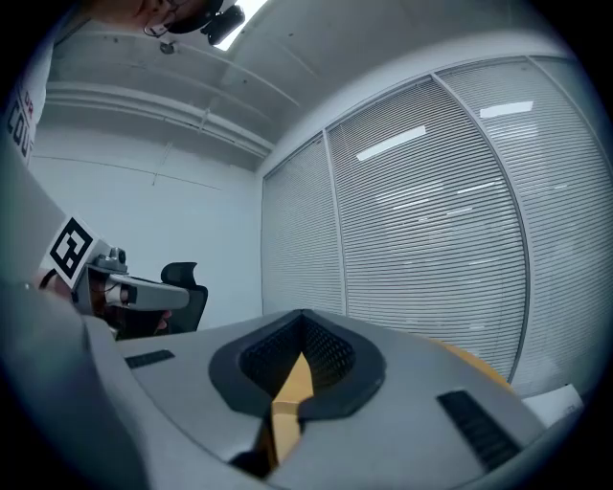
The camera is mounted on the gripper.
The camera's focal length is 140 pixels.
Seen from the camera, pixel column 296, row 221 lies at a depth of 1.37 m.
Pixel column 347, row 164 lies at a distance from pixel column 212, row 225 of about 1.60 m.
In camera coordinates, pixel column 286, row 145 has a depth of 1.65 m.
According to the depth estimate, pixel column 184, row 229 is 1.34 m from the camera.
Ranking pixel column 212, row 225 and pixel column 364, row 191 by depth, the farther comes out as pixel column 212, row 225.
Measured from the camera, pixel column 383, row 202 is 0.83 m away.
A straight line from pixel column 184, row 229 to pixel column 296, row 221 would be 1.28 m long.
